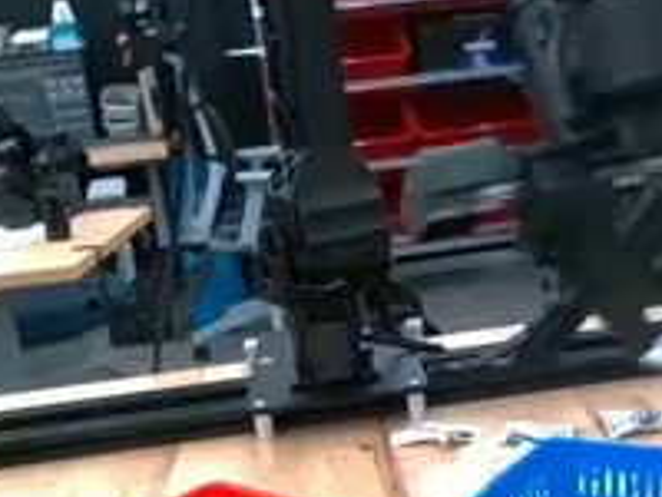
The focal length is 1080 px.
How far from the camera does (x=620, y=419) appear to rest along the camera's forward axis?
669 millimetres

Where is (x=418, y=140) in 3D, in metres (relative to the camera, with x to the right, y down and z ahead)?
(0.313, -0.363, 3.766)

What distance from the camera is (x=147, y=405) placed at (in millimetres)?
795

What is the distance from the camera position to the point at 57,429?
0.775 metres

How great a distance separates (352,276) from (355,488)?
6.65 inches

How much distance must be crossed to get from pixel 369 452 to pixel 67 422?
0.772 feet

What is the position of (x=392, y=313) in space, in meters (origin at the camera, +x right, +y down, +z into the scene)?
(0.046, 0.047, 0.773)

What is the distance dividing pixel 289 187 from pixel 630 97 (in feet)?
1.137

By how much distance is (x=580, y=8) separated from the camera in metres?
0.406

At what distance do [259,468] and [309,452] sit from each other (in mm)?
36

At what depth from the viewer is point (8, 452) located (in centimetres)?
76.7

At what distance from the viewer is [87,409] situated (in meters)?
0.801

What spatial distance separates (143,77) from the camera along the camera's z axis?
410.8 cm

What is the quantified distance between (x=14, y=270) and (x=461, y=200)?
1.499 meters

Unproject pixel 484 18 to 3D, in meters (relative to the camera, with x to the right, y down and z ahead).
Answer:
(0.537, -0.778, 3.749)

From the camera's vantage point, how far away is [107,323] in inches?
96.69

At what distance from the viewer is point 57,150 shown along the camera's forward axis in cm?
240.7
